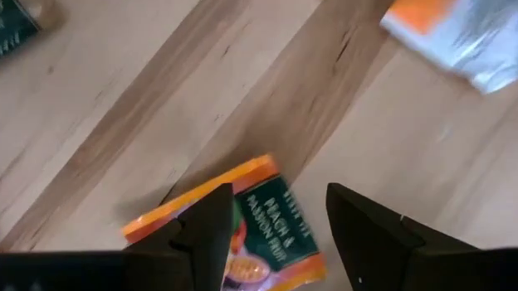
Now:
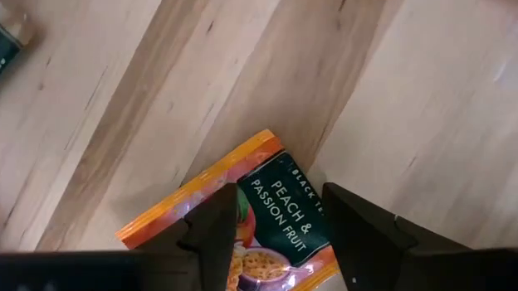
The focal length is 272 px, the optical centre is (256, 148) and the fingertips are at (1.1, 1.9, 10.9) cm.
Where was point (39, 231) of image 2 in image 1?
[23, 209]
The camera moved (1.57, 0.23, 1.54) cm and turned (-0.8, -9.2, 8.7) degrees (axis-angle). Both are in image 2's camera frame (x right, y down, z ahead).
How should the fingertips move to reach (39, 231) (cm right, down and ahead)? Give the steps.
Match in image 1: (23, 209)
Lens distortion: small
With the camera's turn undone = (23, 209) rotated by (0.8, 9.2, -8.7) degrees = (100, 226)
Disparity in x = 100 - 39 = 61 px
Pixels from centre = 100 - 256 = -156 px
Depth = (focal length × move right - pixels from centre × move ahead) / disparity = (272 × 1.57 - (-156) × 1.54) / 61 = (427.04 - (-240.24)) / 61 = 667.28 / 61 = 10.9 cm
Right of the camera ≈ -8.9 cm
Down from the camera ≈ 3.4 cm
Offset = (right, down, depth) - fingertips = (-8.9, 3.4, 10.9) - (1.1, 1.9, 10.9) = (-10.0, 1.5, 0.0) cm
Is that point where the fingertips would close? no
